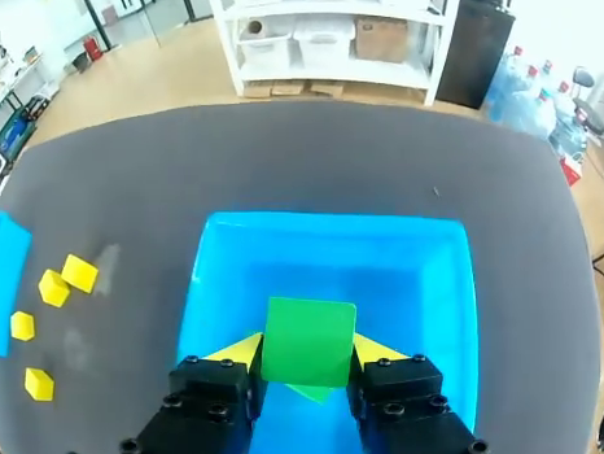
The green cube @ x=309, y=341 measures 34 millimetres across.
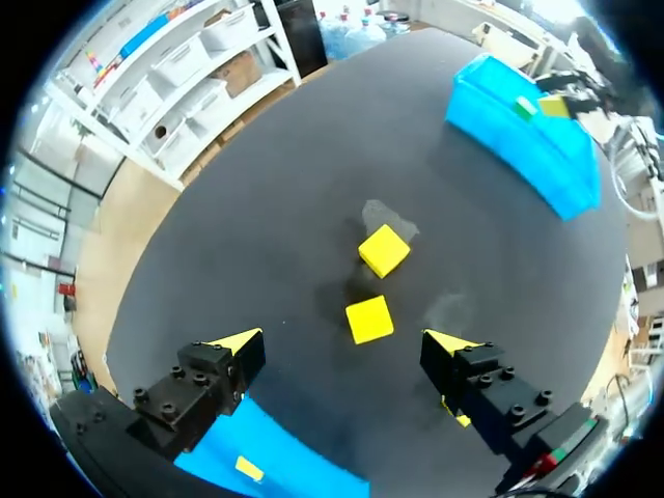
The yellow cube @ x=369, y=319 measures 32 millimetres across.
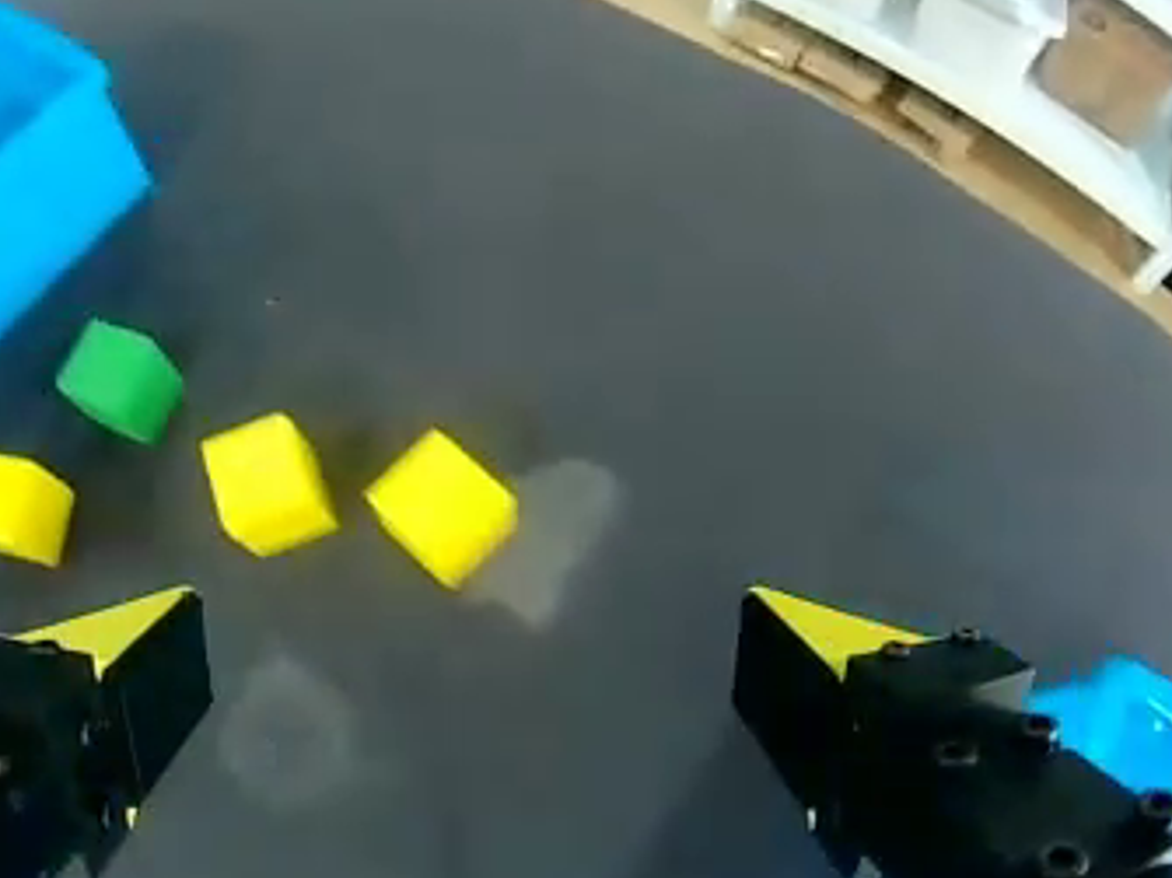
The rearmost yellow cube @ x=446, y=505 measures 38 millimetres across.
